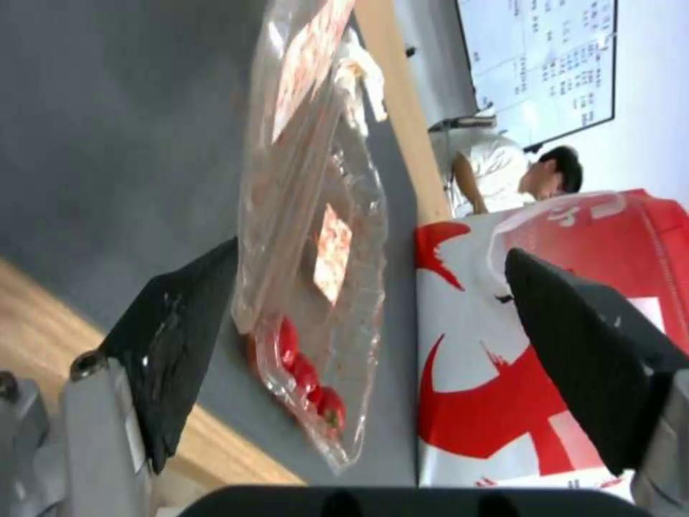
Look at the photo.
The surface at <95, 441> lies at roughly 2.4 inches from the camera.
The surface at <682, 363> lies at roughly 2.8 inches from the camera.
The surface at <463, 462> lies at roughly 13.6 inches from the camera.
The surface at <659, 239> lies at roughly 11.4 inches from the camera.
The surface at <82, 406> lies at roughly 2.5 inches from the camera.
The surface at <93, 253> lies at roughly 4.7 inches from the camera.
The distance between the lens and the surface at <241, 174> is 7.7 inches.
